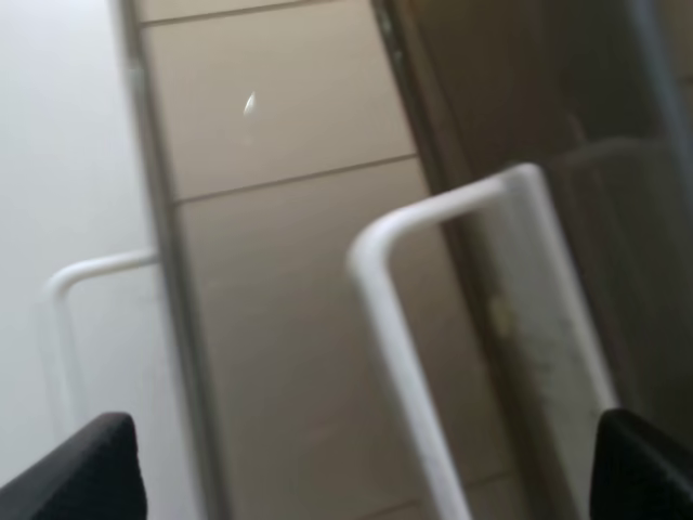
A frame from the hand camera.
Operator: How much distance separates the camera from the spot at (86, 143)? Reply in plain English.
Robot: 12.5 inches.
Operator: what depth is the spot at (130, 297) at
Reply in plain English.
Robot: It's about 12.7 inches away.
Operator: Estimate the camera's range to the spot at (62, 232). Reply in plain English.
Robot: The spot at (62, 232) sits about 12.4 inches away.
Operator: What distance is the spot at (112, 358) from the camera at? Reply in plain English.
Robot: Depth: 12.7 inches.
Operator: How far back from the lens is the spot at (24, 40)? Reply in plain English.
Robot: 12.2 inches, roughly.
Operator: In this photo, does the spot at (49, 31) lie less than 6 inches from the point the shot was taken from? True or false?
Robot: false
